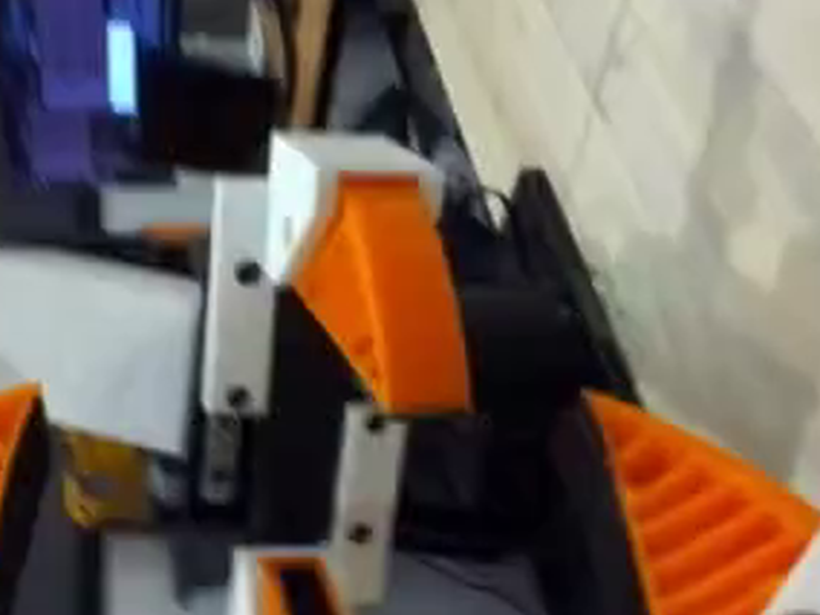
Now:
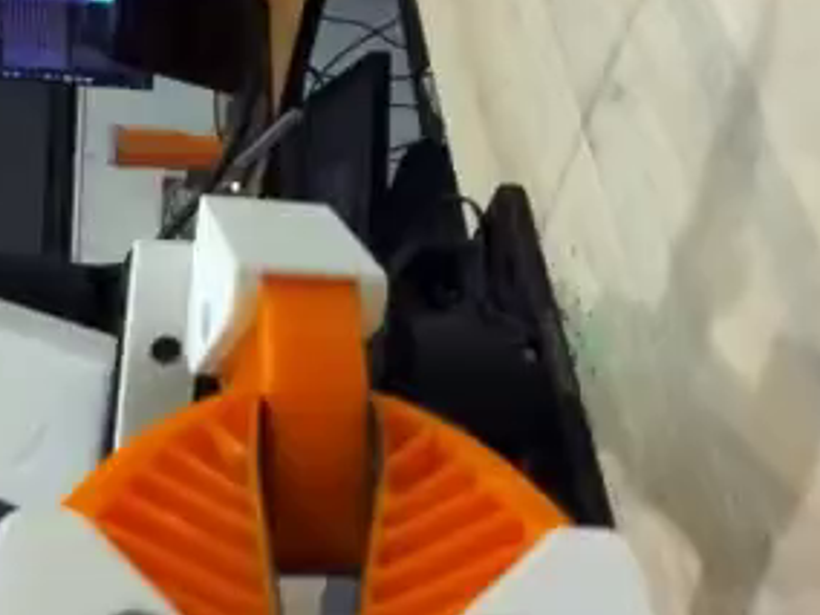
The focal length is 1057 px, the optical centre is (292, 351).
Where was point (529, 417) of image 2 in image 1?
[573, 366]
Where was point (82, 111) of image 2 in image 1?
[110, 214]
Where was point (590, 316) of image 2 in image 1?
[616, 263]
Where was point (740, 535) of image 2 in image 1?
[775, 429]
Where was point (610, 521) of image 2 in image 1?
hidden
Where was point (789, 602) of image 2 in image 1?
out of view
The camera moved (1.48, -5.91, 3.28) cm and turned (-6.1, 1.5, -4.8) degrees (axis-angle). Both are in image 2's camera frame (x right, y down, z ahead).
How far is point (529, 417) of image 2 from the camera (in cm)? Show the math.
Same point in image 1: (573, 366)
Lens distortion: small
With the camera's turn undone = (573, 366) rotated by (6.1, -1.5, 4.8) degrees = (547, 276)
Parallax in y = 276 - 417 = -141 px
Pixels from centre = 276 - 351 = -75 px
Depth = (focal length * move down - pixels from centre * move ahead) / parallax = (1057 * (-5.91) - (-75) * 3.28) / (-141) = (-6246.87 - (-246)) / (-141) = -6000.87 / (-141) = 42.6 cm
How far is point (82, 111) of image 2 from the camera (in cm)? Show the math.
Same point in image 1: (110, 214)
Lens distortion: small
With the camera's turn undone = (110, 214) rotated by (6.1, -1.5, 4.8) degrees = (95, 80)
Parallax in y = 80 - 111 = -31 px
Pixels from centre = 80 - 351 = -271 px
Depth = (focal length * move down - pixels from centre * move ahead) / parallax = (1057 * (-5.91) - (-271) * 3.28) / (-31) = (-6246.87 - (-888.88)) / (-31) = -5357.99 / (-31) = 172.8 cm
